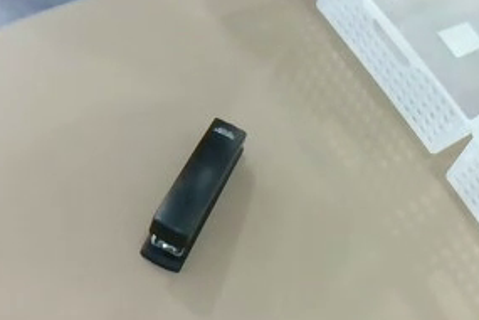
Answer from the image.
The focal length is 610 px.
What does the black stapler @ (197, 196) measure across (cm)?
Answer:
3.2 centimeters
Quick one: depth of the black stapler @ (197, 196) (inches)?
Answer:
That's 16.5 inches.
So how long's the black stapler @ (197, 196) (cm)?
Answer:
I make the black stapler @ (197, 196) about 11.9 centimeters.
